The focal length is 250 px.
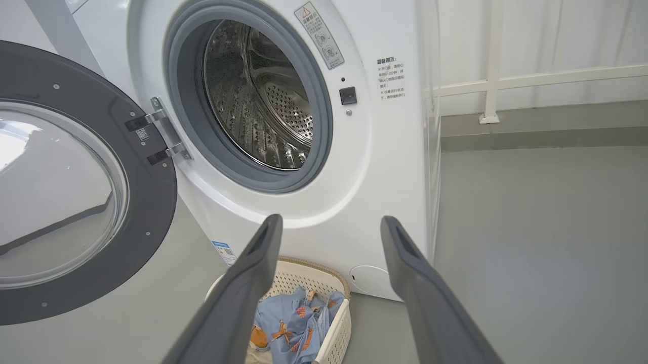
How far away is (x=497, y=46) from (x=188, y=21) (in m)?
0.918

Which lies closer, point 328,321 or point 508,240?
point 328,321

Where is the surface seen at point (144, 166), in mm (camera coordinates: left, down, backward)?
(328, -30, -455)

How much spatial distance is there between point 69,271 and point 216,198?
0.284 meters

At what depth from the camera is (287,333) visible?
429 mm

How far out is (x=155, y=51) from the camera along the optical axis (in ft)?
1.334

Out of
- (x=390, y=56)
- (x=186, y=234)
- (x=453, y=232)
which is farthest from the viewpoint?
(x=186, y=234)

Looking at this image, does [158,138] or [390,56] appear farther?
[158,138]

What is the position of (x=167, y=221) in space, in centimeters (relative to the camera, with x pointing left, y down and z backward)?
(32.0, 8.0, -51.4)

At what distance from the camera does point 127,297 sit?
0.733 metres

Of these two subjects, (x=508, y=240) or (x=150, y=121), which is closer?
(x=150, y=121)

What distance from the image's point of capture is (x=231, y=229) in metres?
0.608

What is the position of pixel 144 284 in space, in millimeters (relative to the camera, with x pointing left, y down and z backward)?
(553, 317, -765)

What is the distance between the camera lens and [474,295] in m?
0.494

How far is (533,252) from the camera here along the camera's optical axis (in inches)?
21.18

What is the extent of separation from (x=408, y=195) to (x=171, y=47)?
1.412 feet

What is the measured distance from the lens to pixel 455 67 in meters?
0.900

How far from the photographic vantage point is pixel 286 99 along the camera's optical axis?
683 millimetres

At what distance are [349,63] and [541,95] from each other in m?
0.994

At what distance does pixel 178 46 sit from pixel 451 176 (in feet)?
2.722

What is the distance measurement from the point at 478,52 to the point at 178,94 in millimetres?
946

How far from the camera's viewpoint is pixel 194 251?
0.850m

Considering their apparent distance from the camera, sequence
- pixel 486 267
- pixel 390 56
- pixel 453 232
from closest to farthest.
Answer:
pixel 390 56, pixel 486 267, pixel 453 232
